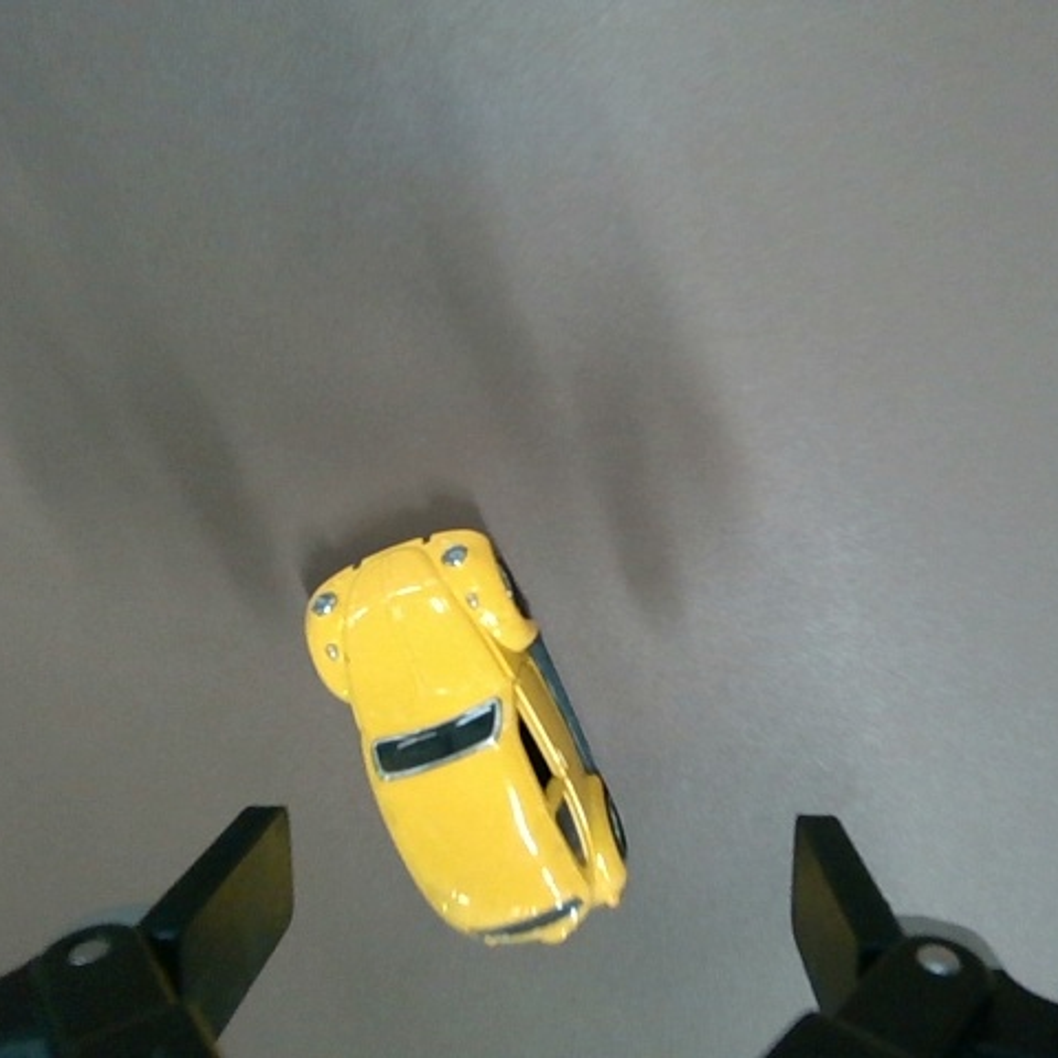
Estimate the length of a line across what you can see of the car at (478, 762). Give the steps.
True size ≈ 9.3 cm
Edges: (383, 551), (559, 941)
Size in pixels = √((559 − 383)² + (941 − 551)²) = 428 px
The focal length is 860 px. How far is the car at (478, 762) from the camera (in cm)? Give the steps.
Depth = focal length × true size ÷ size in pixels = 860 × 9.3 ÷ 428 = 18.7 cm
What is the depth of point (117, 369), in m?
0.19
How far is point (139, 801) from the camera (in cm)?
22.1
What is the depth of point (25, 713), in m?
0.21
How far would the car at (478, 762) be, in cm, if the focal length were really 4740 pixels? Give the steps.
Depth = focal length × true size ÷ size in pixels = 4740 × 9.3 ÷ 428 = 103.0 cm
